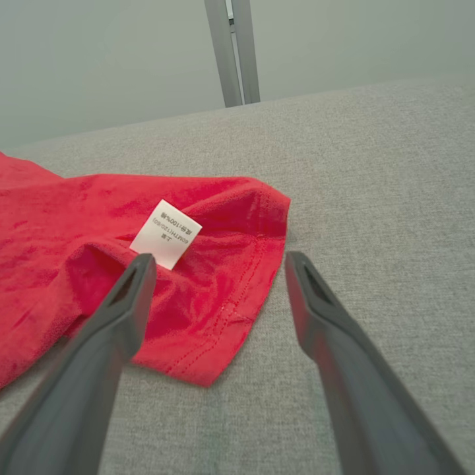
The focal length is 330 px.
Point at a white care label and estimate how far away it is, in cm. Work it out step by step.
Position in the image: (169, 231)
Edge pixels: (145, 223), (185, 250)
Span in the image = √((185 - 145)² + (250 - 223)²) = 48 px
Actual span ≈ 2.6 cm
Depth = focal length × actual span / span in the image = 330 × 2.6 / 48 = 17.9 cm
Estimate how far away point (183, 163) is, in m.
0.290
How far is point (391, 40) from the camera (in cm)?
56.7
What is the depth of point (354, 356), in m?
0.070
